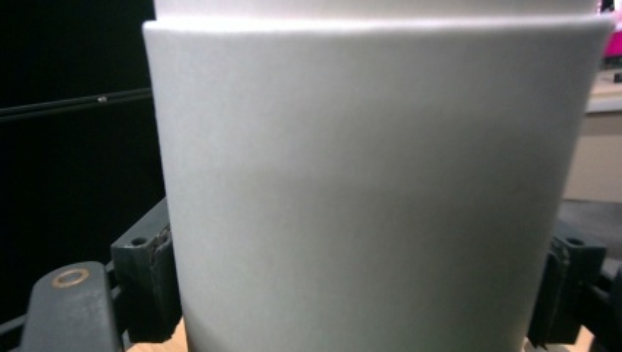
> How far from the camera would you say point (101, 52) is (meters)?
1.092
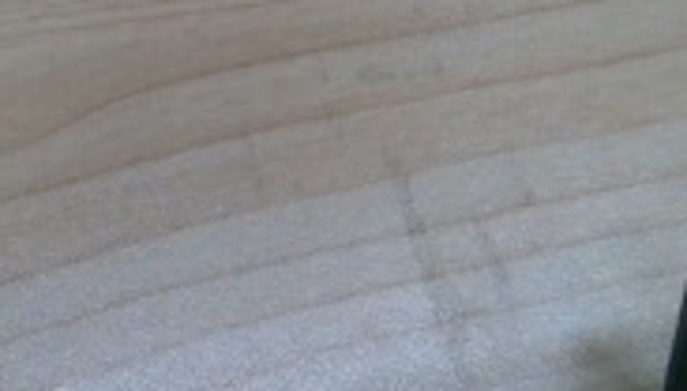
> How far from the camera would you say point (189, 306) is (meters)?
0.106
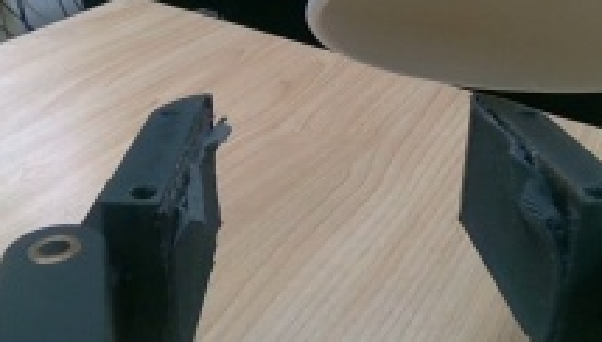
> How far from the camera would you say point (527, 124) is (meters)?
0.093
